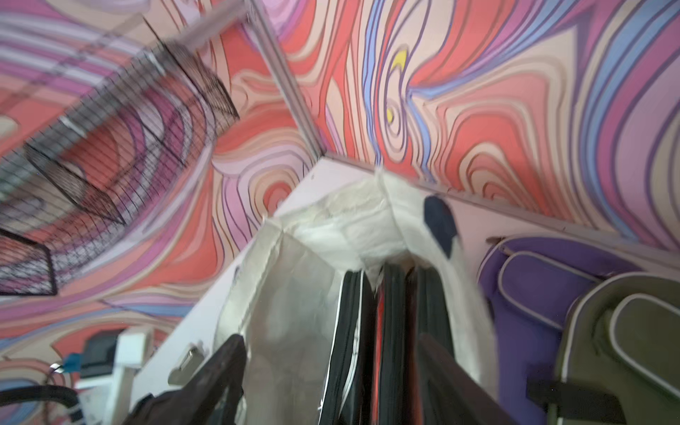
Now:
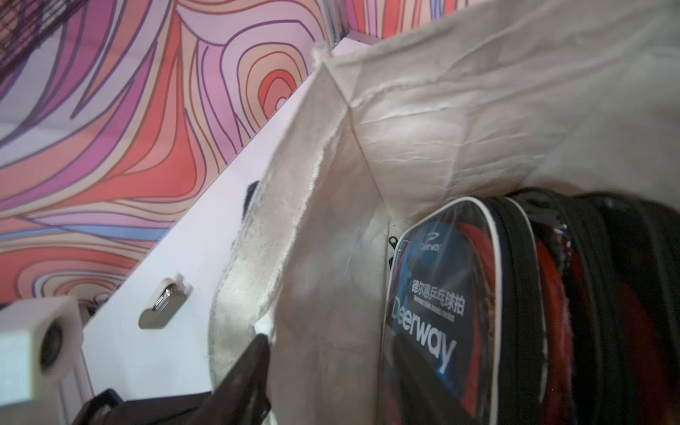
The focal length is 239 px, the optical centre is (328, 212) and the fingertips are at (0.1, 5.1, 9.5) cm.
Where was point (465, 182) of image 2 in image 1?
[370, 257]
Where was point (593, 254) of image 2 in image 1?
[390, 298]
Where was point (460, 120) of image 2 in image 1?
[338, 232]
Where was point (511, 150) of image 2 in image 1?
[379, 241]
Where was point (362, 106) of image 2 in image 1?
[290, 230]
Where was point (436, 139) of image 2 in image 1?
[334, 239]
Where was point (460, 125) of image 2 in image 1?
[340, 234]
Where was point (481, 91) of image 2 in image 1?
[335, 222]
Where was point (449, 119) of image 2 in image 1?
[333, 231]
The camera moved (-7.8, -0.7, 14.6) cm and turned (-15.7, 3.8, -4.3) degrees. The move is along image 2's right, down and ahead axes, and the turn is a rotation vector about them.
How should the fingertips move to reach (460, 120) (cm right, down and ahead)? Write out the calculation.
In image 1: (338, 232)
Lens distortion: small
With the camera's turn undone = (338, 232) rotated by (15.7, -3.8, 4.3) degrees = (323, 166)
Shift in x = 323 - 460 = -137 px
Pixels from centre = 323 - 328 = -5 px
Depth = (focal length * move right - pixels from centre * move ahead) / shift = (239 * (-7.8) - (-5) * 14.6) / (-137) = (-1864.2 - (-73)) / (-137) = -1791.2 / (-137) = 13.1 cm
Right of the camera ~ 7.3 cm
Down from the camera ~ -4.7 cm
From the fingertips = (right, down, depth) - fingertips = (7.3, -4.7, 13.1) - (0.1, 5.1, 9.5) = (7.2, -9.8, 3.6) cm
Between the fingers? no
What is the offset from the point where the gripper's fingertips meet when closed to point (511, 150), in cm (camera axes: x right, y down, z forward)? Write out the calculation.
In image 1: (379, 241)
Lens distortion: small
With the camera's turn undone = (379, 241) rotated by (15.7, -3.8, 4.3) degrees = (363, 178)
Shift in x = 363 - 511 = -148 px
Pixels from centre = 363 - 328 = 35 px
Depth = (focal length * move right - pixels from centre * move ahead) / shift = (239 * (-7.8) - 35 * 14.6) / (-148) = (-1864.2 - 511) / (-148) = -2375.2 / (-148) = 16.0 cm
Right of the camera ~ 12.3 cm
Down from the camera ~ -3.9 cm
From the fingertips = (right, down, depth) - fingertips = (12.3, -3.9, 16.0) - (0.1, 5.1, 9.5) = (12.2, -9.0, 6.5) cm
Between the fingers? no
